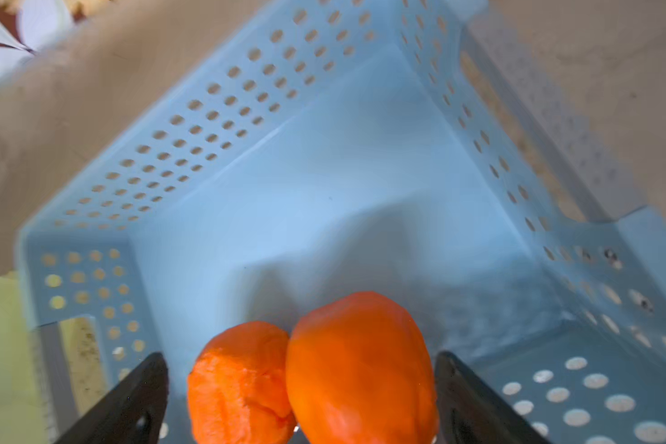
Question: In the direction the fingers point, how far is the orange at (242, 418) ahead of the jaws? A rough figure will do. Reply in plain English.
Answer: The orange at (242, 418) lies ahead of the gripper tips, along the gripper axis, by 3 cm.

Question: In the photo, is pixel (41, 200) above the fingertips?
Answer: Yep.

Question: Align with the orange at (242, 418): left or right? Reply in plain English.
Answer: From the hand's current position, the orange at (242, 418) is to the left.

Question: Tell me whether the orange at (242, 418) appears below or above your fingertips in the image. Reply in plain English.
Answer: The orange at (242, 418) appears below the fingertips in the image.

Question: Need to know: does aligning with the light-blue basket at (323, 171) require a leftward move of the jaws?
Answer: nope

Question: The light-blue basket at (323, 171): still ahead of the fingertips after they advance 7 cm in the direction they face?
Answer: yep

